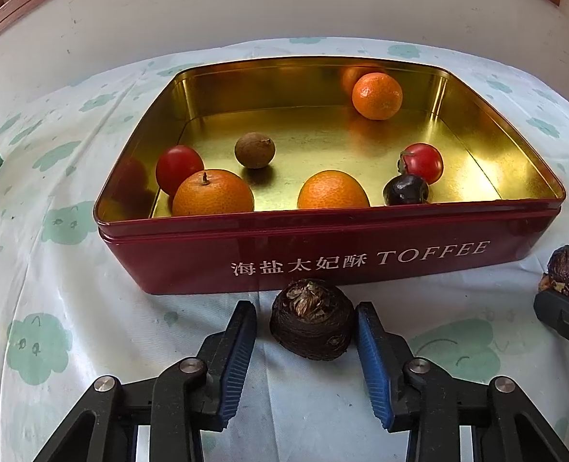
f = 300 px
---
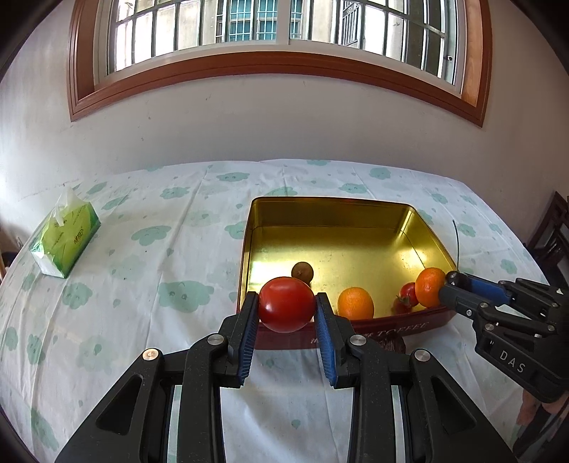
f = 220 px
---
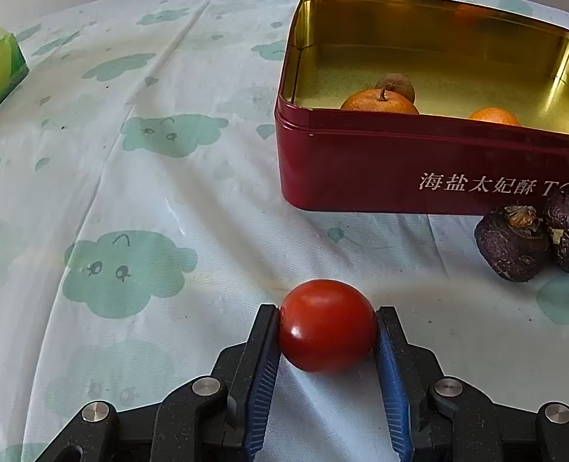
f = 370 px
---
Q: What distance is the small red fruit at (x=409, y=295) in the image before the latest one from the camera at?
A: 0.203 m
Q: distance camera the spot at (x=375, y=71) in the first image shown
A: 0.220 m
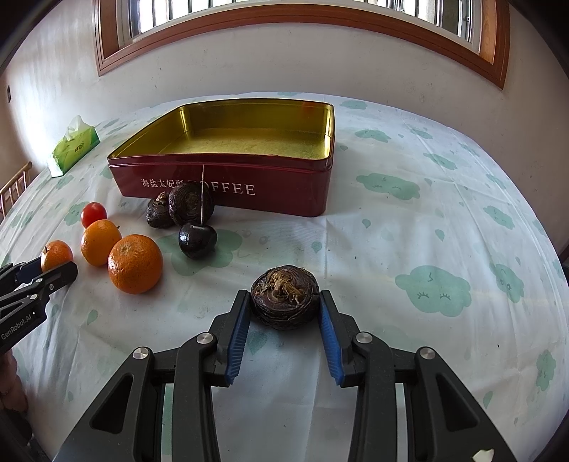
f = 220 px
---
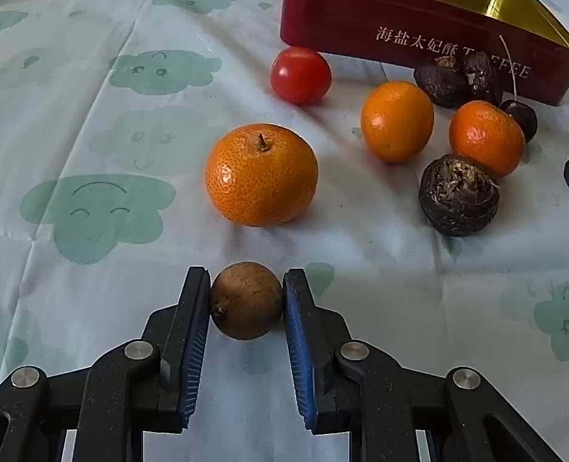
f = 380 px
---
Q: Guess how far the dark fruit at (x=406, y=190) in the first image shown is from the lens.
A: 0.149 m
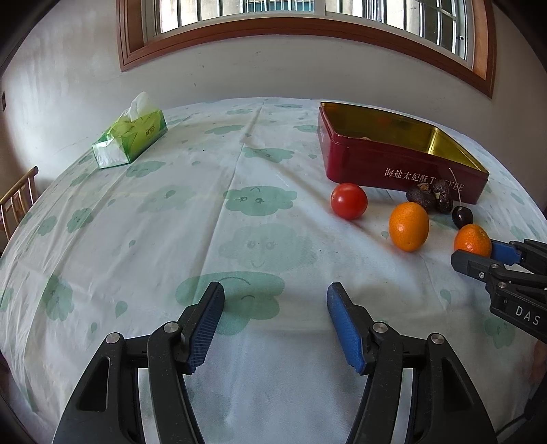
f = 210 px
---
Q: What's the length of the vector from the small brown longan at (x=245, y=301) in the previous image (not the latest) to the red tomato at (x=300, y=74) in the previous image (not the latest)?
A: 0.114 m
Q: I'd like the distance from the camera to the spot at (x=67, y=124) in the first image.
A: 0.289 m
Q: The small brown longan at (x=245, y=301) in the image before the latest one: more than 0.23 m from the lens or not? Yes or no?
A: no
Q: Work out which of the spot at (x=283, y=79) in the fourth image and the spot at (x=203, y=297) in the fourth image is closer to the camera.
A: the spot at (x=203, y=297) in the fourth image
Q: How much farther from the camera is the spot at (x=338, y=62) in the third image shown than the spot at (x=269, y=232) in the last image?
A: 0.089 m
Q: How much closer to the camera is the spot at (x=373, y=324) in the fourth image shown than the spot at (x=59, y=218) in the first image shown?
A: 0.059 m
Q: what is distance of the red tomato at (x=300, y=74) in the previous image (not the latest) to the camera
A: 0.170 m
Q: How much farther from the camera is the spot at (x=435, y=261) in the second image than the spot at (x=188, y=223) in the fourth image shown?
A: 0.092 m
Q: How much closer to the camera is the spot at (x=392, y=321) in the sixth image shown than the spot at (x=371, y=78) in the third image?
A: 0.128 m
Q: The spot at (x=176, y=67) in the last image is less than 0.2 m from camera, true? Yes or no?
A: no
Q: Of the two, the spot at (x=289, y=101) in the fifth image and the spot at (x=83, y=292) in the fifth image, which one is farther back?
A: the spot at (x=289, y=101) in the fifth image
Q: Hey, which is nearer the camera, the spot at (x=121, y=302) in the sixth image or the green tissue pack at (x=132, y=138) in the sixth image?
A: the spot at (x=121, y=302) in the sixth image
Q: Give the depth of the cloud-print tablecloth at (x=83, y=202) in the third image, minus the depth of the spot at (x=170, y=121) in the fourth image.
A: -0.082 m
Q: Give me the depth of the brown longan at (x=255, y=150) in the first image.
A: 0.180 m
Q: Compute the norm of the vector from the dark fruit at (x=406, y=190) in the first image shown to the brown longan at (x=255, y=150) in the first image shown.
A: 0.094 m
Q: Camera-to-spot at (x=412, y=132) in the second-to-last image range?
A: 0.155 m
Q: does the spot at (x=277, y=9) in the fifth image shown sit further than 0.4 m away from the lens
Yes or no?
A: no
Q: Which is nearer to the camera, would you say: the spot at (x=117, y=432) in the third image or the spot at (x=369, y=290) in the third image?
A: the spot at (x=117, y=432) in the third image
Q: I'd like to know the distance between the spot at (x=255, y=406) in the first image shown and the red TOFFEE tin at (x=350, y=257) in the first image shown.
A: 0.073 m
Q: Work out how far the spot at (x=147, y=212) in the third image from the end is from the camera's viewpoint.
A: 0.158 m
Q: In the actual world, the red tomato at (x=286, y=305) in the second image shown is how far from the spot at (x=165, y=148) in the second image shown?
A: 0.667 m
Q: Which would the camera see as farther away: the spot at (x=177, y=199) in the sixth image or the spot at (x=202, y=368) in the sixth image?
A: the spot at (x=177, y=199) in the sixth image
